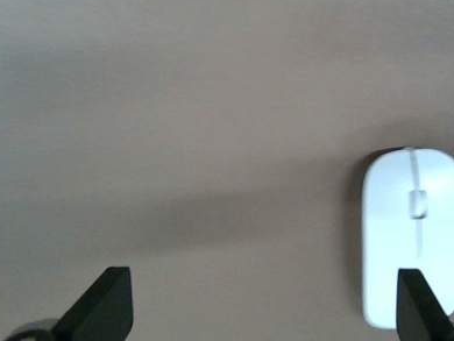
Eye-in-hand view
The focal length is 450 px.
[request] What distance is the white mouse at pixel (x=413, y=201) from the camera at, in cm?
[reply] about 23.7 centimetres
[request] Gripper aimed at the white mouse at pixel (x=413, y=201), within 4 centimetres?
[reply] no
